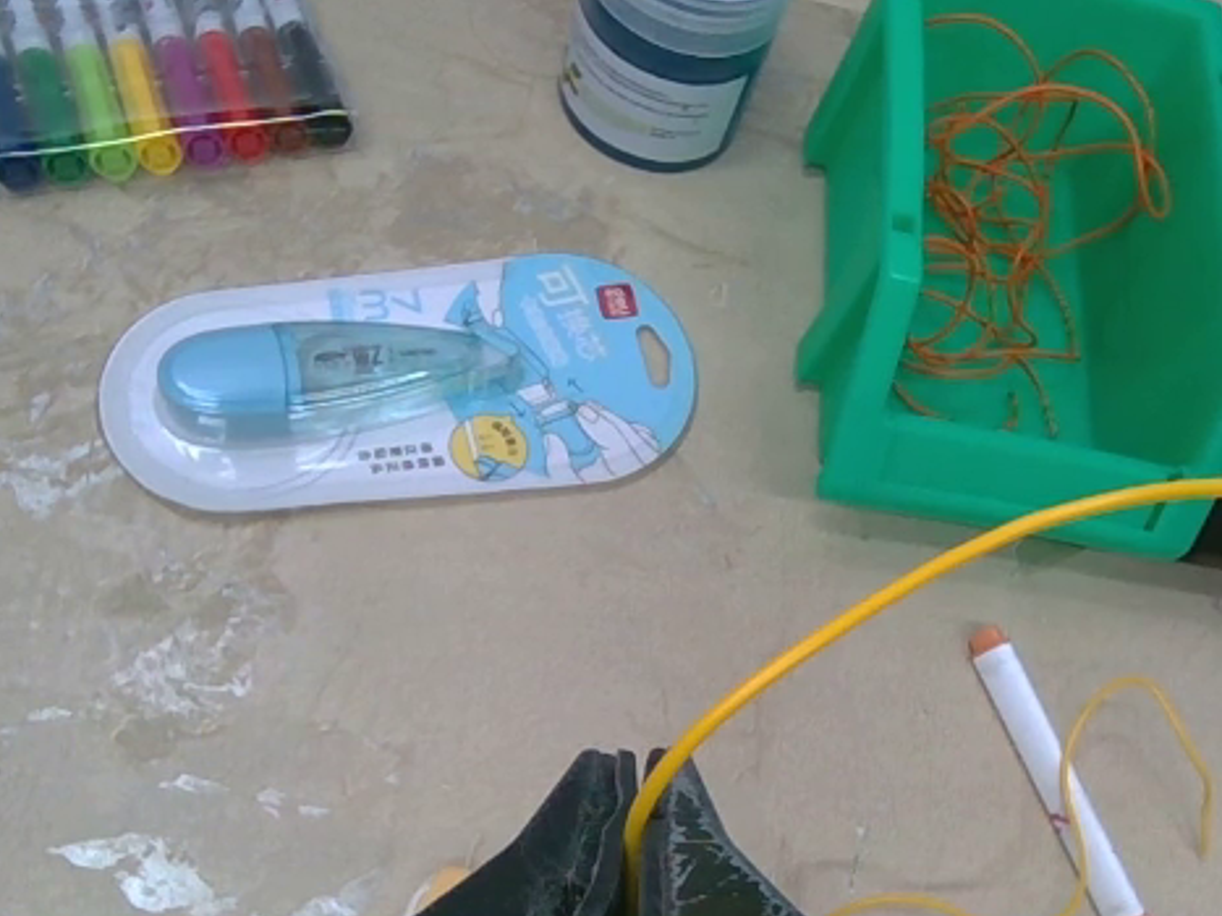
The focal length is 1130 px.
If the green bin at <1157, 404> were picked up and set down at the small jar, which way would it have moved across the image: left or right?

left

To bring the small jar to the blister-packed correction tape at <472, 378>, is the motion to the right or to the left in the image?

left

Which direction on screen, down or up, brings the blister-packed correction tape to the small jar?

up

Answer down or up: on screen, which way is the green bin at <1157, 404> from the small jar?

down

